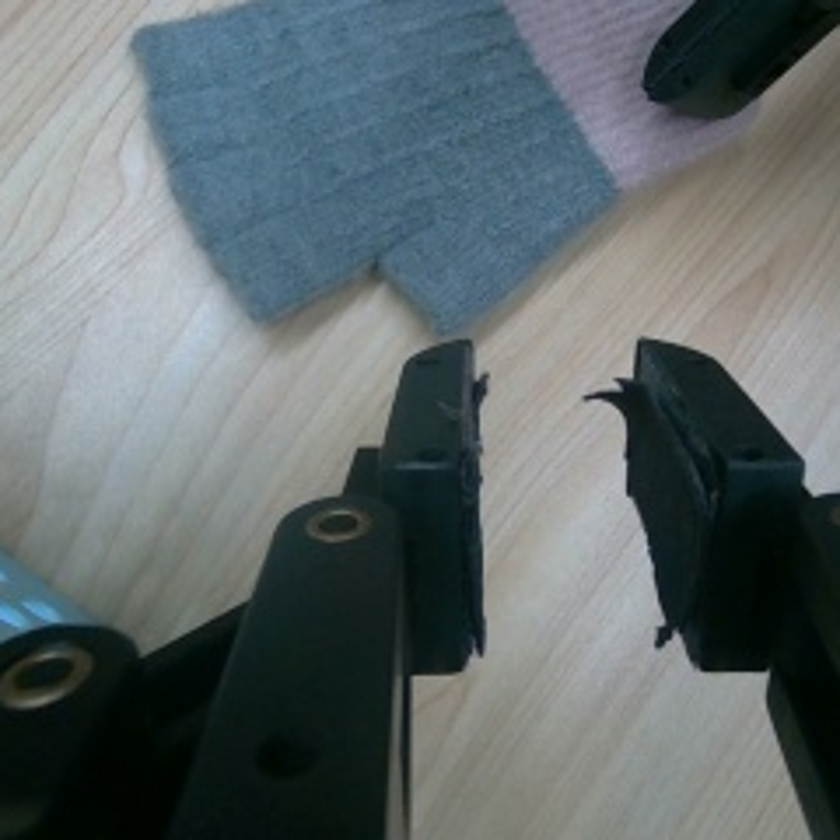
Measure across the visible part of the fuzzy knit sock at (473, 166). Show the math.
True span ≈ 14.3 cm
Edge pixels: (169, 166), (677, 166)
Apparent span = 677 - 169 = 508 px
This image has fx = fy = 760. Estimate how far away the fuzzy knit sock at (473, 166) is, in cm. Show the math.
Depth = focal length × true span / apparent span = 760 × 14.3 / 508 = 21.4 cm
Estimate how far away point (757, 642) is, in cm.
8.4
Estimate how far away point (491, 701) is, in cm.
19.4
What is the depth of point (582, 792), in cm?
19.4
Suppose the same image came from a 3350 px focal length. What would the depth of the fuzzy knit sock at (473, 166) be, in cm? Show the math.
Depth = focal length × true span / apparent span = 3350 × 14.3 / 508 = 94.3 cm
